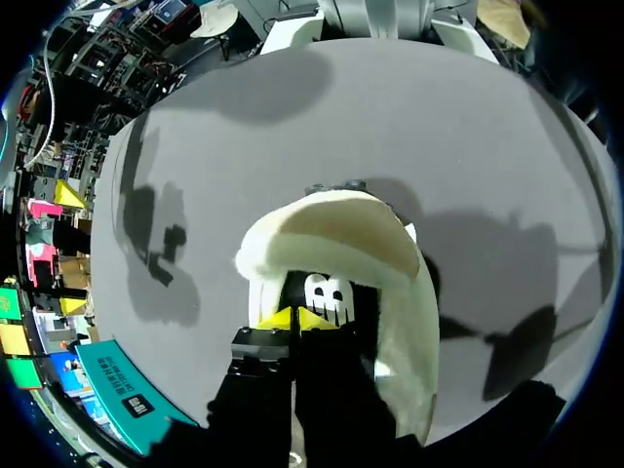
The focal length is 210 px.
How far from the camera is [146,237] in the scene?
0.26 metres

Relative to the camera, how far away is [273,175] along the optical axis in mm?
187

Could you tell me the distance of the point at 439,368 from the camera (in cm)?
12.2

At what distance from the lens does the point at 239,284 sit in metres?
0.19

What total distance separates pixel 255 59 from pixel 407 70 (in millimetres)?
209

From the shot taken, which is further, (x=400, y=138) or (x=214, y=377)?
(x=214, y=377)

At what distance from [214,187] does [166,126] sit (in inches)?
8.32

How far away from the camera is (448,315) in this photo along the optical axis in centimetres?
12.7

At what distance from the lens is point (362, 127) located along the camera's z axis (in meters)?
0.16

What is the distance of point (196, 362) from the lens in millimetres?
209

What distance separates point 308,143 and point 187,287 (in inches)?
8.29

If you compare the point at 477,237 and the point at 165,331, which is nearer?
the point at 477,237

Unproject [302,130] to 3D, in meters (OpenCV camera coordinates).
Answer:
(-0.002, -0.099, 0.181)

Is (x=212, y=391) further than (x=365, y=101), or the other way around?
(x=212, y=391)

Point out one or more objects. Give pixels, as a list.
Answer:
- dark insole (327, 292)

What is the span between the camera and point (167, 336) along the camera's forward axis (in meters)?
0.23

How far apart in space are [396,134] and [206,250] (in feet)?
0.73

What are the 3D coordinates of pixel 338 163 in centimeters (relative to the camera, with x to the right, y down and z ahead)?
(2.9, -5.9, 16.7)
